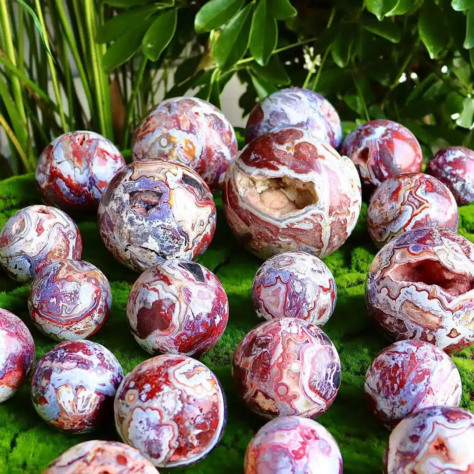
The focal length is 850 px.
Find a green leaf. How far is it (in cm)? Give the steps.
Pixel: (233, 40)
Edges: (219, 68), (250, 4)
Span in pixels = sqrt((250 - 219)^2 + (68 - 4)^2) = 71 px
Actual span: about 5.4 cm
Depth = focal length * actual span / span in pixels = 850 * 5.4 / 71 = 64.6 cm
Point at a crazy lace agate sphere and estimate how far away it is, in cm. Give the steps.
Pixel: (291, 195)
Edges: (224, 186), (360, 204)
Span in pixels = sqrt((360 - 224)^2 + (204 - 186)^2) = 137 px
Actual span: about 8.9 cm
Depth = focal length * actual span / span in pixels = 850 * 8.9 / 137 = 55.2 cm
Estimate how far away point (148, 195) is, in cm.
54.1
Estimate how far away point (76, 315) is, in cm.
49.5
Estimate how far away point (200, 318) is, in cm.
48.4
